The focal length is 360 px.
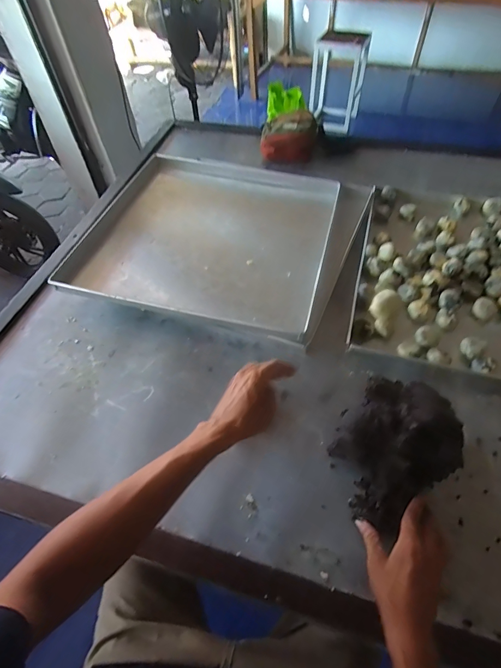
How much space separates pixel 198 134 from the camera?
1.16 meters

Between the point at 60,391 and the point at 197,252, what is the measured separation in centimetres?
37.5

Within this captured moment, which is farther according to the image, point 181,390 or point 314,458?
point 181,390

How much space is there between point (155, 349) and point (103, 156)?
1278 millimetres

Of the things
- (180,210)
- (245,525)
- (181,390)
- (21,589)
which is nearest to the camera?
(21,589)

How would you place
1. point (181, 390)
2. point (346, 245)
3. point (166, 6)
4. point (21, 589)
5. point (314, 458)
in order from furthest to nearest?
1. point (166, 6)
2. point (346, 245)
3. point (181, 390)
4. point (314, 458)
5. point (21, 589)

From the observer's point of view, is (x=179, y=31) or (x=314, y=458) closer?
(x=314, y=458)

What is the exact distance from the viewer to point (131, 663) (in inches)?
18.88

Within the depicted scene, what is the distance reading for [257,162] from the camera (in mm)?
1204

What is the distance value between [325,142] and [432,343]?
2.419 feet

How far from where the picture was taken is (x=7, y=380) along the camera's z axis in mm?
634

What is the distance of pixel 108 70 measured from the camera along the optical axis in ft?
4.59

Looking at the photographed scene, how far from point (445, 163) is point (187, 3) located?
1000 millimetres

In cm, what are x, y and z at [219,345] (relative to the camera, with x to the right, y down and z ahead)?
(-5.8, 2.2, 67.4)

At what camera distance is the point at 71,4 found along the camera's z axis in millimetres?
1213

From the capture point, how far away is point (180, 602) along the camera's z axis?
1.807ft

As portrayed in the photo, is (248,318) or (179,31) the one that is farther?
(179,31)

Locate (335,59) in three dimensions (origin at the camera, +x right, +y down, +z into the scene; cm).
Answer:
(52.3, -169.0, 223.3)

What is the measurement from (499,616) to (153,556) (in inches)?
16.34

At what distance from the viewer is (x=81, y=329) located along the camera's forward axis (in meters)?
0.71

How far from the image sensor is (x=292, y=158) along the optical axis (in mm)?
1026

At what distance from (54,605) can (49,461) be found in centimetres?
26.0

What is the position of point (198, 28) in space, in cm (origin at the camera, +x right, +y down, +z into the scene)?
(-18.3, -108.5, 128.7)
